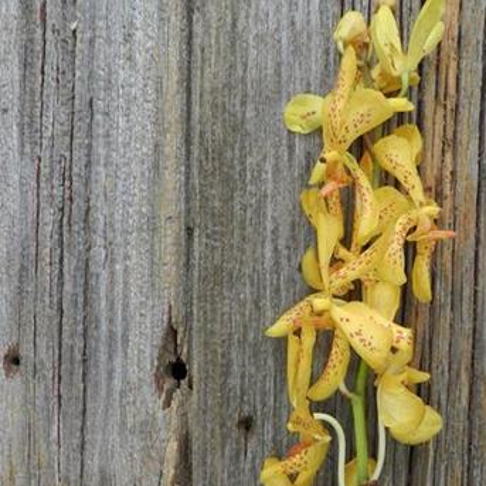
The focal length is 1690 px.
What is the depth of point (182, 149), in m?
0.60
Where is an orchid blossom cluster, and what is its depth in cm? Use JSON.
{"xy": [356, 291], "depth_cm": 58.3}
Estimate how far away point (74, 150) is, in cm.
60.1
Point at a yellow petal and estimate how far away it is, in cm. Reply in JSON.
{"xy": [339, 99], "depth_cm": 55.9}
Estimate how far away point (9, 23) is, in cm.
60.2
